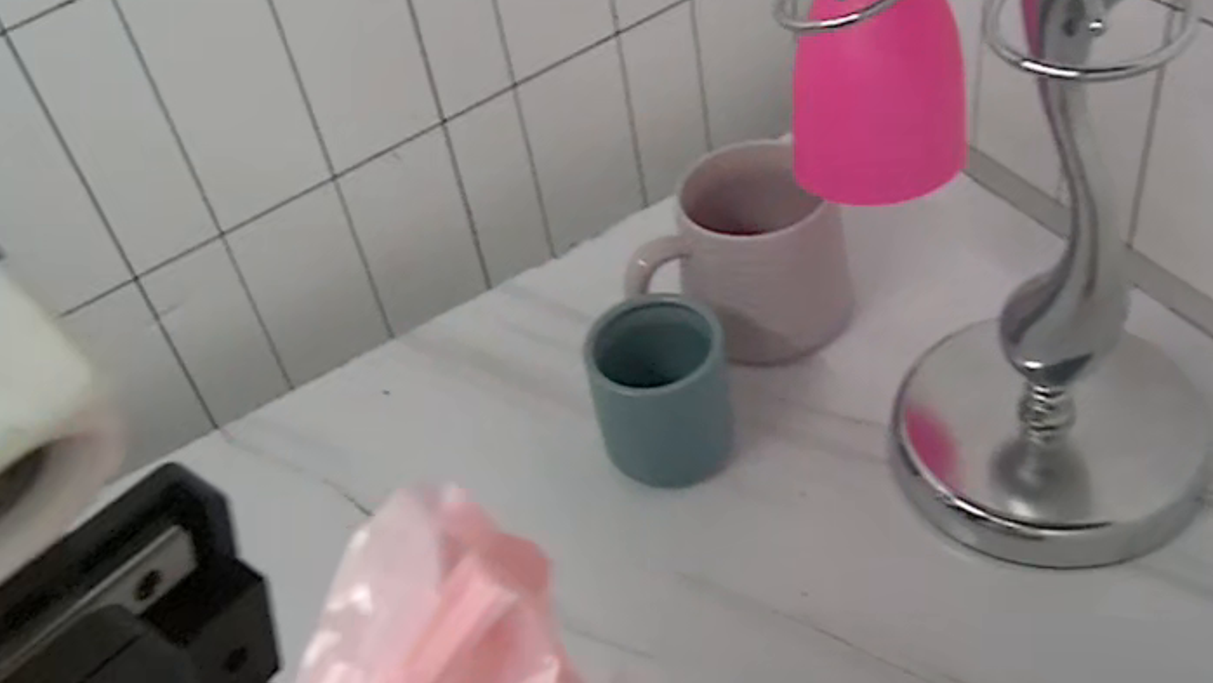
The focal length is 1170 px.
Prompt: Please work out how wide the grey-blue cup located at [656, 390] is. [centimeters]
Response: About 7.1 centimeters.

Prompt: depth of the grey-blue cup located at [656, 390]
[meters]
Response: About 0.596 meters.

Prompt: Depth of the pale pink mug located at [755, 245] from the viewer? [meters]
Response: About 0.638 meters.

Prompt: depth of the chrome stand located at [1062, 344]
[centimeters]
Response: About 53.8 centimeters.

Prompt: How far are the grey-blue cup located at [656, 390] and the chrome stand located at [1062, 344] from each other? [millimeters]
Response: About 190 millimeters.

